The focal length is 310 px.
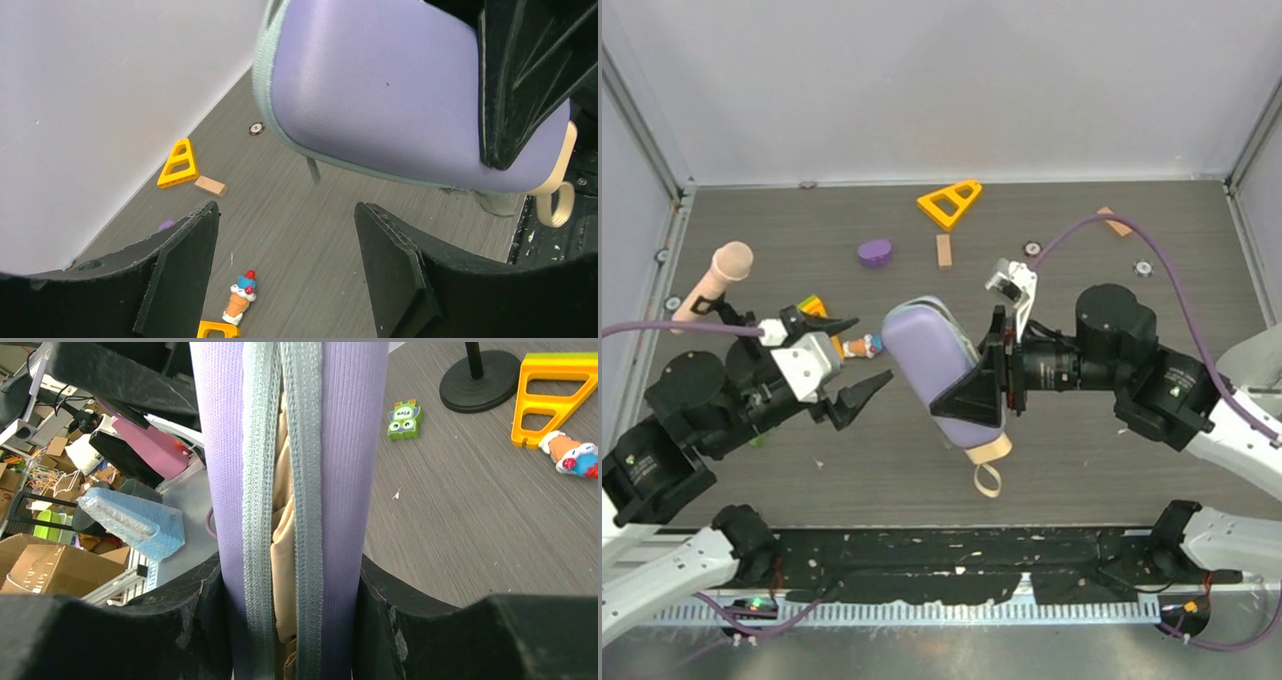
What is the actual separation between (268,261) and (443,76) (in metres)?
0.442

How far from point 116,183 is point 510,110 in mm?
749

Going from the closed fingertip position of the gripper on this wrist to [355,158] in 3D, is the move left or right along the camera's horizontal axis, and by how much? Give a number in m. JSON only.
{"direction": "right", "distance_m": 0.026}

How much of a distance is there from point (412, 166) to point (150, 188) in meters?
0.690

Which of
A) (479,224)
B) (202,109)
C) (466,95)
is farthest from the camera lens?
(202,109)

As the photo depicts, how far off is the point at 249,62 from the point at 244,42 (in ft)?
0.189

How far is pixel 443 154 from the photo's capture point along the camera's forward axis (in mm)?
131

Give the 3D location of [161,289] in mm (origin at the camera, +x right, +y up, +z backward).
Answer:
(-37, -32, -81)

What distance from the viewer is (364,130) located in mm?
114

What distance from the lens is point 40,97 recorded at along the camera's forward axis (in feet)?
1.753

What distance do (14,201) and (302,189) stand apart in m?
0.521

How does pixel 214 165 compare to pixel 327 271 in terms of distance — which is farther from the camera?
pixel 214 165

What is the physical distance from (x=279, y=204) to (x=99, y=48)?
46.1 centimetres

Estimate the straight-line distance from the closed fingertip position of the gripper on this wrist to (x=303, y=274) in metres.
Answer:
0.359

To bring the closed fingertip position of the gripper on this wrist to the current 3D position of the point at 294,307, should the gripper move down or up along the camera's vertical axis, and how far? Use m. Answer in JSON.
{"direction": "down", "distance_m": 0.187}

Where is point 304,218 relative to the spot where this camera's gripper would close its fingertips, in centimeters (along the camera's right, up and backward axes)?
(1.4, -6.7, -38.5)

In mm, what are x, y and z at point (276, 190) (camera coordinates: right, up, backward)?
(-43, -41, -588)

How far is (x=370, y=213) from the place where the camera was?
12.4cm

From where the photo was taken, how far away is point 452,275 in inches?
2.46

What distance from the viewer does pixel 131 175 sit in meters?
0.705

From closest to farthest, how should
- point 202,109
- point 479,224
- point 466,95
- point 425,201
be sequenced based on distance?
point 466,95
point 479,224
point 425,201
point 202,109

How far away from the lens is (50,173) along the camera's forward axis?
57.7 centimetres

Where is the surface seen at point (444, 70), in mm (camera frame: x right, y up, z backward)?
(60, 41, -125)

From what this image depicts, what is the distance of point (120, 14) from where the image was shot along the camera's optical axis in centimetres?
59.7

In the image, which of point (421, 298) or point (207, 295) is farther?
point (207, 295)

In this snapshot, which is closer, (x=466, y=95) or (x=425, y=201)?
(x=466, y=95)

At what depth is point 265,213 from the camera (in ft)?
1.855
